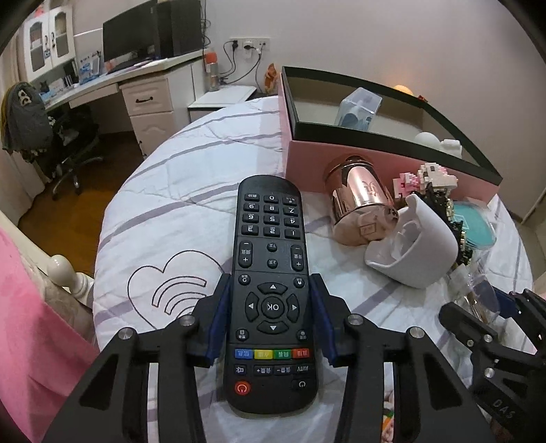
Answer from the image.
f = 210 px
In camera coordinates, the black TV remote seen at x=270, y=239 has a depth of one hundred twenty-three millimetres.
The estimated distance from the black TV remote seen at x=270, y=239 to the spot at pixel x=437, y=182 is one hundred twenty-four millimetres.
Of the spot at pixel x=338, y=398 and the spot at pixel x=345, y=221, the one farther from the camera is the spot at pixel x=345, y=221.
The straight-line distance between the rose-gold cup seen at x=361, y=205 and the spot at pixel x=333, y=145 is forty-nine millimetres.
From the viewpoint of this photo, the rose-gold cup seen at x=361, y=205 is one hundred twenty millimetres away.
